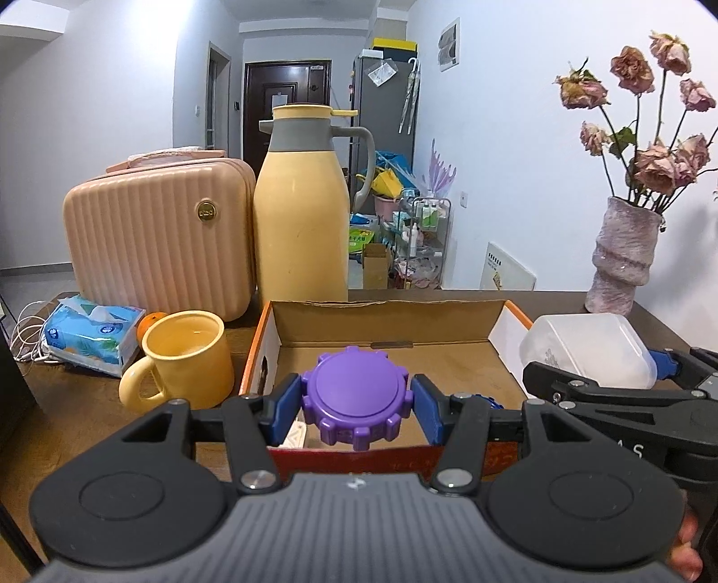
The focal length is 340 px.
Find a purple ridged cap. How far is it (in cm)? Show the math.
Location: (357, 399)
Edge pixels: (303, 398), (412, 398)
Apparent size = 412 - 303 = 109 px
Actual size ~ 4.7 cm
Distance = focal length * actual size / apparent size = 340 * 4.7 / 109 = 14.7 cm
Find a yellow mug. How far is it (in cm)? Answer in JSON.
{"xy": [188, 359], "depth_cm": 29.3}
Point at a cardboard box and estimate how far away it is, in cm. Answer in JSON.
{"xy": [375, 258], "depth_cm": 219.9}
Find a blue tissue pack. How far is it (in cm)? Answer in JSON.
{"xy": [88, 335], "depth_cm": 32.0}
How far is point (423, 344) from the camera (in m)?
0.46
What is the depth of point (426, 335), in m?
0.46
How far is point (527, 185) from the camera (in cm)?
118.1
